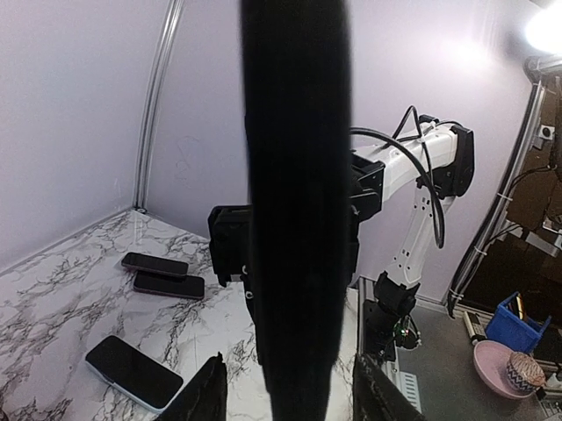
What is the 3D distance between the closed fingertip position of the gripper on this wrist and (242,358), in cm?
41.3

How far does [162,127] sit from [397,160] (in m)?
0.726

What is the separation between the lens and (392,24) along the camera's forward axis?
23.51 inches

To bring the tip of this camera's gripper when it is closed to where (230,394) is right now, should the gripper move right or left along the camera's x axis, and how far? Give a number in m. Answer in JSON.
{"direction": "left", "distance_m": 0.084}

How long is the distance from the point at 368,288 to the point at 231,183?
0.478 m

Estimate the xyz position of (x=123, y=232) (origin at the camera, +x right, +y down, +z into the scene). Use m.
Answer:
(-0.426, 0.043, 0.694)

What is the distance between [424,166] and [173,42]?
0.774m

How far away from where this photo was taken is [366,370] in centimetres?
7.9

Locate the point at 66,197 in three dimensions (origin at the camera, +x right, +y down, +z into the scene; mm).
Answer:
(-533, -45, 581)

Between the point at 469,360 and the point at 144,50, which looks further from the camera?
the point at 144,50

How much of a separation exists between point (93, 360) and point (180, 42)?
0.817 m

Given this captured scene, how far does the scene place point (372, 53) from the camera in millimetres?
632

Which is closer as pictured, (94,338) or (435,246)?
(94,338)

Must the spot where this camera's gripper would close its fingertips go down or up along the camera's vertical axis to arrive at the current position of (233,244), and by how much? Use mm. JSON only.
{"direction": "up", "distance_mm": 35}

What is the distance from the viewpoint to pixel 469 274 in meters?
0.720

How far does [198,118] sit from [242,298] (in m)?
0.508

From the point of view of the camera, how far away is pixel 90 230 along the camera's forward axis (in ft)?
2.152

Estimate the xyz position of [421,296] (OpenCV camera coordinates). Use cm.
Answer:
(39.2, 23.5, 78.5)

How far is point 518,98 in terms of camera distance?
1.865 feet

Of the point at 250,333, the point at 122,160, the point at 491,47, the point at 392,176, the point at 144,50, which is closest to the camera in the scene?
the point at 392,176

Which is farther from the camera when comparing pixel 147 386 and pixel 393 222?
pixel 393 222

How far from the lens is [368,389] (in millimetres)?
71

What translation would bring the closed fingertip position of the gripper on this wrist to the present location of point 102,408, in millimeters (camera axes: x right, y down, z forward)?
(-248, 204, 193)

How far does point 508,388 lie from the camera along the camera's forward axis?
45.4 centimetres

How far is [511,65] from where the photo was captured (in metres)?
0.547

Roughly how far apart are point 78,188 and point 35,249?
19.0 cm

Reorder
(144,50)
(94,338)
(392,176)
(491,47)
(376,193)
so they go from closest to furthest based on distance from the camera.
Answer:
(376,193) < (392,176) < (94,338) < (491,47) < (144,50)
